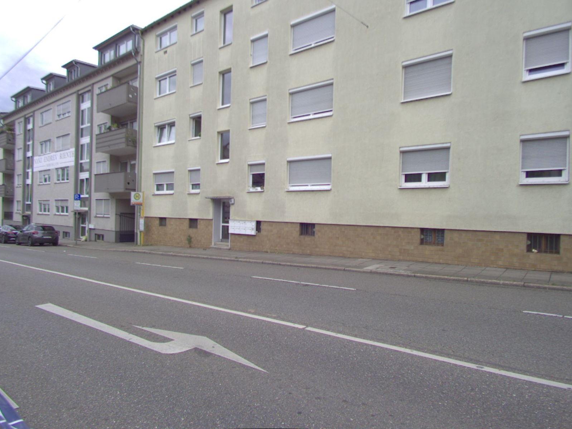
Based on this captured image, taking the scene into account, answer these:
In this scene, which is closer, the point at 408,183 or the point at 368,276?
the point at 368,276

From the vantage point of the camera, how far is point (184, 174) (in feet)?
64.9

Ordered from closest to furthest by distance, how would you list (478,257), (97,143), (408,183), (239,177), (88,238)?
(478,257), (408,183), (239,177), (97,143), (88,238)

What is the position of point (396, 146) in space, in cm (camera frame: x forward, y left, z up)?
(1268, -385, 232)

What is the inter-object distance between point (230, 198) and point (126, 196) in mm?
10362

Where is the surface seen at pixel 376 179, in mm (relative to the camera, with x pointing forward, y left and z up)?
(13064, -3285, 1242)

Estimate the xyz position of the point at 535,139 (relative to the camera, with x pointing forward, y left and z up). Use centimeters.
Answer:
(1044, -706, 206)

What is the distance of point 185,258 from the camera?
51.1 ft

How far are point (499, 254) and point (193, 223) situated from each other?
47.7ft

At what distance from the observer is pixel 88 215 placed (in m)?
26.8

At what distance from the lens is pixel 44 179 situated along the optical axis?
1306 inches

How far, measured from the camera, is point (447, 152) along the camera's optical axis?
11813 millimetres

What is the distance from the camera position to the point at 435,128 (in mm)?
11907

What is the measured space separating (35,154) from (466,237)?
1509 inches

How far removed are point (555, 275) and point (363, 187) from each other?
20.0ft

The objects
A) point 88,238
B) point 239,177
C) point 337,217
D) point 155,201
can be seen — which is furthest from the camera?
point 88,238

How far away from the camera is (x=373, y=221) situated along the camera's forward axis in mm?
13139

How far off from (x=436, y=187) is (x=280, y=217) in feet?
21.3

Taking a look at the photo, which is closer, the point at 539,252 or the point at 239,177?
the point at 539,252

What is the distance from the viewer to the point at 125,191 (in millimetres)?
22227

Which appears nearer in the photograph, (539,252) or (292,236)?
(539,252)

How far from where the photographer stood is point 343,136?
13.9 m

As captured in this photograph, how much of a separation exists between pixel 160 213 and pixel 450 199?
52.0ft
